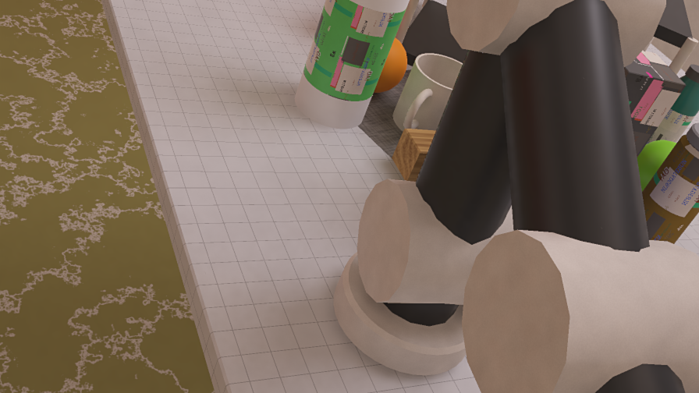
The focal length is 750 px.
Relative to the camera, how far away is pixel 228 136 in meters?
0.808

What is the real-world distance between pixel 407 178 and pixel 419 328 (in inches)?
10.09

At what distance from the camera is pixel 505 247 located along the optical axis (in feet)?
1.362

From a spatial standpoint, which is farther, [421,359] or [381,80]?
[381,80]

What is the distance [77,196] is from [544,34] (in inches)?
62.89

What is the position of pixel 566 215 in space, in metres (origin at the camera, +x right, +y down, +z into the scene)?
(0.120, 0.011, 0.414)

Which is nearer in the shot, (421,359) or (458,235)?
(458,235)

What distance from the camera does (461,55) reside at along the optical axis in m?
1.130

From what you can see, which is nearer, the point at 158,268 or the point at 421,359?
the point at 421,359

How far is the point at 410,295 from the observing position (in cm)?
58.0

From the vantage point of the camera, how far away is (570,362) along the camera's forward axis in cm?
36.2

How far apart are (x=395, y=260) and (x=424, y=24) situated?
27.17 inches

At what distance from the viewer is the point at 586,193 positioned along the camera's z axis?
1.363ft

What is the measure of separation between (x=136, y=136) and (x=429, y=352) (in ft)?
5.453

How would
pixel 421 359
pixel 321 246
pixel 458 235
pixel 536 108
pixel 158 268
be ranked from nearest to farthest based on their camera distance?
pixel 536 108
pixel 458 235
pixel 421 359
pixel 321 246
pixel 158 268

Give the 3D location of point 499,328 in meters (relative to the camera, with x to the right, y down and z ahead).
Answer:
(0.083, 0.073, 0.414)

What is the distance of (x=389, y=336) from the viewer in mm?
606

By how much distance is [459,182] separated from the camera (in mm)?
550

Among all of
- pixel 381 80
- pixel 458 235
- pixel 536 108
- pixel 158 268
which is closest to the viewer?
pixel 536 108

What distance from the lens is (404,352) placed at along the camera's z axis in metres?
0.607

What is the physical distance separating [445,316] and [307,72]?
369 mm

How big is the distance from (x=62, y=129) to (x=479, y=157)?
172.8 cm

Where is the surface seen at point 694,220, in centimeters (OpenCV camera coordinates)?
(45.9, 3.2, 99.6)
